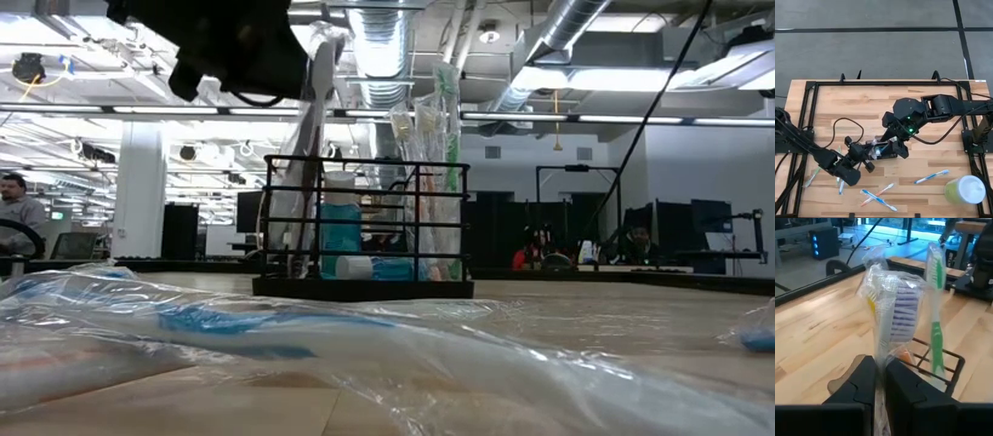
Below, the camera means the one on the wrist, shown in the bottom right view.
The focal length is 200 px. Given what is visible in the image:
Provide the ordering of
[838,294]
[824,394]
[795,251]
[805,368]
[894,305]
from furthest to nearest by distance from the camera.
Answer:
[795,251]
[838,294]
[805,368]
[824,394]
[894,305]

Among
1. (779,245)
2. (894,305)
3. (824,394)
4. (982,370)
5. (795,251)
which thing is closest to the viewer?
(894,305)

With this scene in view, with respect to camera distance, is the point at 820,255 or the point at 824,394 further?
the point at 820,255

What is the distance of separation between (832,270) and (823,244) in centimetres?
325.9

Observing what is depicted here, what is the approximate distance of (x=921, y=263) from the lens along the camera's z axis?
2.532ft

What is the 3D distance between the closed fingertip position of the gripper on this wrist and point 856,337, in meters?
0.283

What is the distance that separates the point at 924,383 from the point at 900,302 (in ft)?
0.126

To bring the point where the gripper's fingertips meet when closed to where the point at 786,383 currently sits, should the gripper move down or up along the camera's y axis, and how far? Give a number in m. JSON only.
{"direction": "down", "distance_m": 0.067}

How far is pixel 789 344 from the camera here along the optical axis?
1.176 feet

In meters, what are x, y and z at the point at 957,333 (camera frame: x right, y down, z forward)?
(0.147, 0.013, 0.416)

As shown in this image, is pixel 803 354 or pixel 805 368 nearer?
pixel 805 368

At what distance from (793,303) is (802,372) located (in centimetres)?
24.7

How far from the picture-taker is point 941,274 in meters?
0.166

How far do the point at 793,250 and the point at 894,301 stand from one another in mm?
4650

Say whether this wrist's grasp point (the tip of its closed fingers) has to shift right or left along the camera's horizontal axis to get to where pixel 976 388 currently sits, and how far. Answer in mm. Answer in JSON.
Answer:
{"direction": "right", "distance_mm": 138}

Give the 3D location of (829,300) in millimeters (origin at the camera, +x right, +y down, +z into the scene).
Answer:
(-146, -70, 509)

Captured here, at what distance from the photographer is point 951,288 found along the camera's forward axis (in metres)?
0.566

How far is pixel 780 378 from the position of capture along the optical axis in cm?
29.0

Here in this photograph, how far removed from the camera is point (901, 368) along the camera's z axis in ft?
0.289

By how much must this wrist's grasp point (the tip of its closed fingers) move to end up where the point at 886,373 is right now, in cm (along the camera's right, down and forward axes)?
(0.4, 0.0, -2.3)

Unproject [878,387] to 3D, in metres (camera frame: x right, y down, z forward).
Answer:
(-0.003, 0.029, 0.094)

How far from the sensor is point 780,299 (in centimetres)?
47.5

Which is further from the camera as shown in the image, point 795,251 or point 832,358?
point 795,251

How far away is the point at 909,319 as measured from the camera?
0.319 ft

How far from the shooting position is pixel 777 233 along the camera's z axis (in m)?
3.071

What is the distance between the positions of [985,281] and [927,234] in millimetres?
4538

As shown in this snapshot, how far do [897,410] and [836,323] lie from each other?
0.370 m
